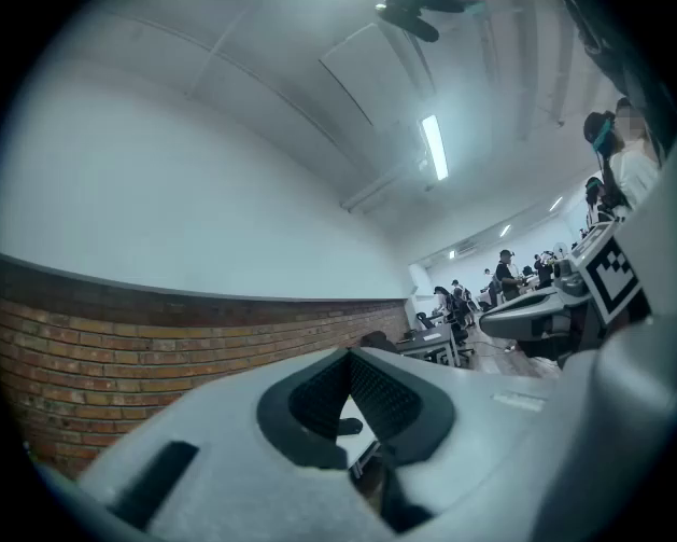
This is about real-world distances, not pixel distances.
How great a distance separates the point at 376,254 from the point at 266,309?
1.937 m

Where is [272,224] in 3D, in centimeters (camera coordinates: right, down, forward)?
(-47.5, -33.4, 110.9)

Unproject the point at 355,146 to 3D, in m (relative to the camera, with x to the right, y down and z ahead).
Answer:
(0.216, -1.646, 1.823)

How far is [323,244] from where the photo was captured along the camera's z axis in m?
1.521

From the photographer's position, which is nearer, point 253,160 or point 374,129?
point 253,160

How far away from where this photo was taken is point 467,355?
7.542 feet

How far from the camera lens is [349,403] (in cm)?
74.9

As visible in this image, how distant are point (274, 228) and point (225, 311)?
2.106 ft

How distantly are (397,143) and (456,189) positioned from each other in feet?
5.766

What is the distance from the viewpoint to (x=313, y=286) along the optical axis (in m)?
1.211

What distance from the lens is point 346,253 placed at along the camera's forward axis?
1.791 m

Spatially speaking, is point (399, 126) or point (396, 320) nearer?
point (399, 126)

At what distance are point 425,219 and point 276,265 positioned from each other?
10.392ft

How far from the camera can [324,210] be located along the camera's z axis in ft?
5.863

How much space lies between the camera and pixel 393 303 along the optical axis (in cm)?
275.2

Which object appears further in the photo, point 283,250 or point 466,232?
point 466,232

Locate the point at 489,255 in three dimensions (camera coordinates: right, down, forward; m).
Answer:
(4.391, -0.439, 3.694)

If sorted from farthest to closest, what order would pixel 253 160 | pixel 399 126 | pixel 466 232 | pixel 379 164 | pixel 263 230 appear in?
pixel 466 232 > pixel 379 164 > pixel 399 126 > pixel 253 160 > pixel 263 230

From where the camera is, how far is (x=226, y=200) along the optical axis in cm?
86.0

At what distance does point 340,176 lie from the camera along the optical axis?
2.126m

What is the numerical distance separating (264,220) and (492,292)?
17.429 feet

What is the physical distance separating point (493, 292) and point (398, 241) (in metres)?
3.134

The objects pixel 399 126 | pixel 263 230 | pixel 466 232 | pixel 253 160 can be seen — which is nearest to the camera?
pixel 263 230
